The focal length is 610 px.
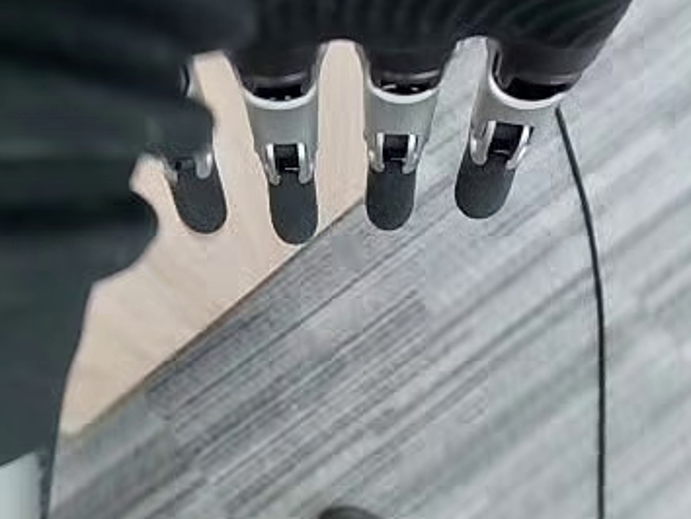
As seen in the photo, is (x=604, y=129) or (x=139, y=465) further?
(x=604, y=129)

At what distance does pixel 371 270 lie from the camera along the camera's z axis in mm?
654

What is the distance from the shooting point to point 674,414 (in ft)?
2.158

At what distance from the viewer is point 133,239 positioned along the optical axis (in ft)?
0.198

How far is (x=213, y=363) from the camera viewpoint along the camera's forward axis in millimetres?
609

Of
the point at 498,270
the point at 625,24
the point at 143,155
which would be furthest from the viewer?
the point at 625,24

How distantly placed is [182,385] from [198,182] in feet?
1.584

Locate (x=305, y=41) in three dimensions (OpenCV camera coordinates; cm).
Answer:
(-0.6, -3.2, 9.8)

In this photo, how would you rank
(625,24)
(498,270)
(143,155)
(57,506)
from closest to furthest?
(143,155), (57,506), (498,270), (625,24)

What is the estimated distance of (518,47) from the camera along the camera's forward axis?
112 mm

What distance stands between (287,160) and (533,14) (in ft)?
0.297

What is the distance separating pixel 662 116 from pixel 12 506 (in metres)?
0.812

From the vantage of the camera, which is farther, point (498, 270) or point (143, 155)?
point (498, 270)

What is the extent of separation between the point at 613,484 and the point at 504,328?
191 millimetres

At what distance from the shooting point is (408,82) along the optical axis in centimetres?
15.2

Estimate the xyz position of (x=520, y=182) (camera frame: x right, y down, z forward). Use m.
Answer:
(0.183, -0.078, 0.704)

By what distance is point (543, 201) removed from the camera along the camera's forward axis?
0.705 meters

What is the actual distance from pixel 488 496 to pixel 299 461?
0.194 meters

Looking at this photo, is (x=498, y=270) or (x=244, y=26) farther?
(x=498, y=270)

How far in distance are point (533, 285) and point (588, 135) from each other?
18.5 cm

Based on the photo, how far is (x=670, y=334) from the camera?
68.3 centimetres

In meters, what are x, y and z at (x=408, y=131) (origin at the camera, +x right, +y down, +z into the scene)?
(0.017, -0.034, 0.181)

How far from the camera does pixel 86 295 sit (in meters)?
0.058
